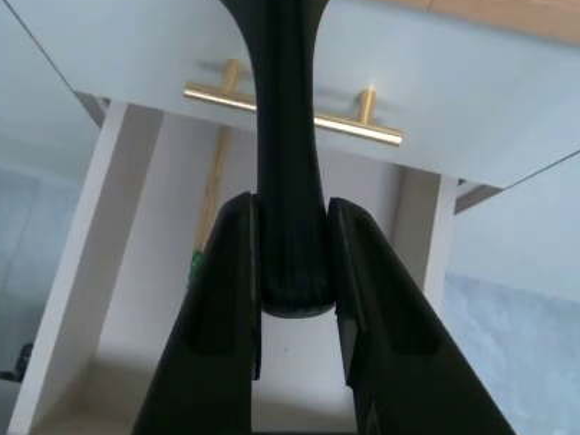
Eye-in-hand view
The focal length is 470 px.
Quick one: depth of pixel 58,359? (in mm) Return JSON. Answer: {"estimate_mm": 421}
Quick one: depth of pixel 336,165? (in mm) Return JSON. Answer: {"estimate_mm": 618}
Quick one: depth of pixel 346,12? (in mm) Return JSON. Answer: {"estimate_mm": 249}
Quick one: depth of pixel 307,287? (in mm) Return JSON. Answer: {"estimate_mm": 117}
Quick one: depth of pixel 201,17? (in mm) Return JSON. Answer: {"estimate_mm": 271}
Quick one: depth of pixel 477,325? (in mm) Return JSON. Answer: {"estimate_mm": 971}
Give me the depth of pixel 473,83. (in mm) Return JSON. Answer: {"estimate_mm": 300}
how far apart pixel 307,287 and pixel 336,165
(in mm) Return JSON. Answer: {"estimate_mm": 512}
